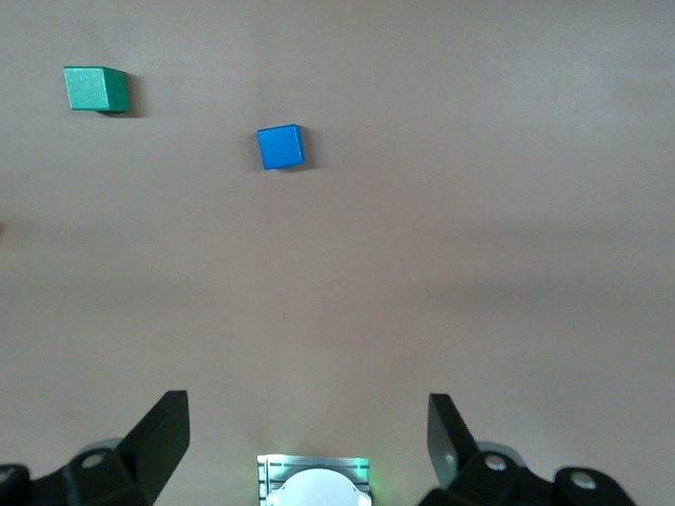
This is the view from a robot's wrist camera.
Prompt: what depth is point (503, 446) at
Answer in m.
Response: 0.702 m.

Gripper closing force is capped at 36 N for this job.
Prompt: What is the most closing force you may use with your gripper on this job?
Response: The closing force is capped at 36 N.

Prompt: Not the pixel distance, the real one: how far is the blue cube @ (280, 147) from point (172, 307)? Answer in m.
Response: 0.306 m.

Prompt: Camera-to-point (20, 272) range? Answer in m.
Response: 0.612 m.

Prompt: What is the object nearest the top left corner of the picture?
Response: A green cube

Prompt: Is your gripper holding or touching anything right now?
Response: No, the gripper is open and isn't holding or touching anything.

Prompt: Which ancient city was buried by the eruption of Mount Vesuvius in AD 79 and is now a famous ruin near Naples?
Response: Pompeii was buried by that eruption.

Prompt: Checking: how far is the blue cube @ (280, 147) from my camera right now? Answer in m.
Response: 0.515 m.

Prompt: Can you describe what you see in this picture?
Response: Two small coloured blocks, one green and one blue, sit on a plain greyish-beige surface, with black gripper fingers and a white rounded device at the bottom edge.

